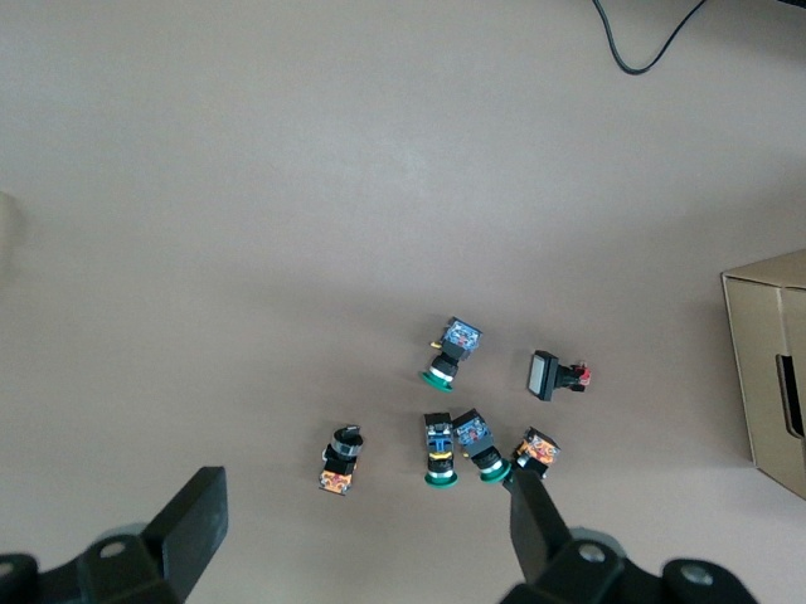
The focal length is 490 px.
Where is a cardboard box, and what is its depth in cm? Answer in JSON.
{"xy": [768, 365], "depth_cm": 49.3}
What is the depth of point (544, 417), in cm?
55.6
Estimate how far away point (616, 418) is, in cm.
55.6
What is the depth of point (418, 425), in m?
0.556
